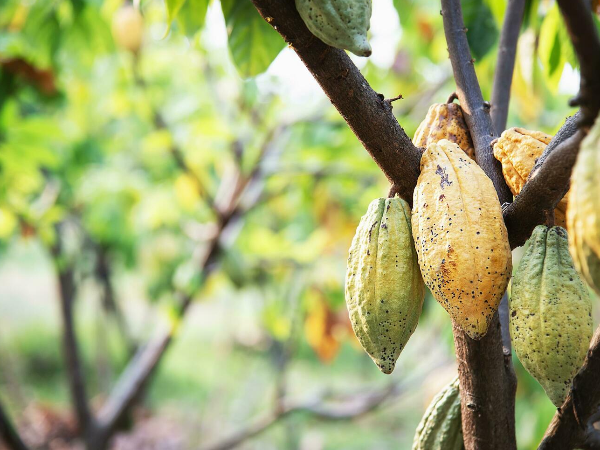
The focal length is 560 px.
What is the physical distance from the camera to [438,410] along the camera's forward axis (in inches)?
31.3

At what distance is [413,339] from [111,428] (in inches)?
158

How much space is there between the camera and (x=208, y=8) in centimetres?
96

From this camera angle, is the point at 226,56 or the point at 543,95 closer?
the point at 543,95

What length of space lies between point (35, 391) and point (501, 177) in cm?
657

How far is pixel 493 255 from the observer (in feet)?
1.88

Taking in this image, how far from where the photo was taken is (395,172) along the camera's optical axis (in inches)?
26.4

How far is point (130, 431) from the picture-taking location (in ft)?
13.9

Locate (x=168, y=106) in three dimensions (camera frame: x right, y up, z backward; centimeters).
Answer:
(-106, 96, -459)

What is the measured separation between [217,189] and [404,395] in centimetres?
255

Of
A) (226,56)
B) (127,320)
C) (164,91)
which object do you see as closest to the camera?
(226,56)

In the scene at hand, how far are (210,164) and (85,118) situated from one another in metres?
0.88

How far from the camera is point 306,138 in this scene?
2929mm

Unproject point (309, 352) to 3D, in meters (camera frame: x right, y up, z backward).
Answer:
(0.13, -1.69, -7.48)

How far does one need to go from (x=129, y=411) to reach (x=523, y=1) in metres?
3.53

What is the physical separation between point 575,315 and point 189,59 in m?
3.32

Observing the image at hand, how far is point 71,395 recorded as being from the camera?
119 inches

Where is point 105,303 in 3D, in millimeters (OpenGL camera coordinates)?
(-1540, -620, -4506)

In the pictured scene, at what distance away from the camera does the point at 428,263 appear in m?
0.59

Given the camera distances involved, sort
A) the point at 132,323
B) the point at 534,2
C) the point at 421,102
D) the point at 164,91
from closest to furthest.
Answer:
the point at 534,2 → the point at 421,102 → the point at 164,91 → the point at 132,323

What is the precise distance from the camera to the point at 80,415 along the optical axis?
284 centimetres

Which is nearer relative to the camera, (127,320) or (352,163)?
(352,163)

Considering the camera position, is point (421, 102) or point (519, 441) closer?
point (519, 441)
